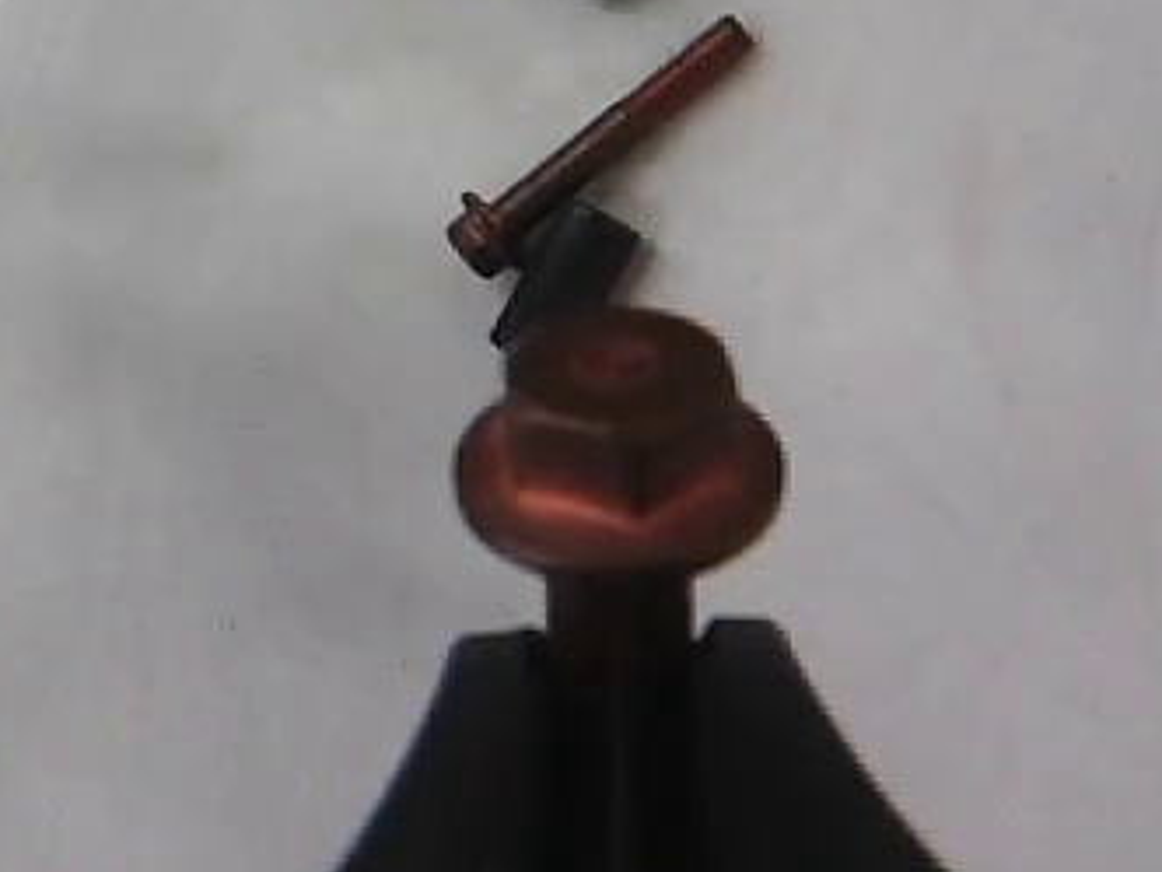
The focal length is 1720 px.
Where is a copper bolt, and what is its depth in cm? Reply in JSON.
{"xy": [491, 225], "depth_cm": 33.3}
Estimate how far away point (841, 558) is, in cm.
31.0
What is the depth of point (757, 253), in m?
0.325
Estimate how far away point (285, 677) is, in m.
0.350
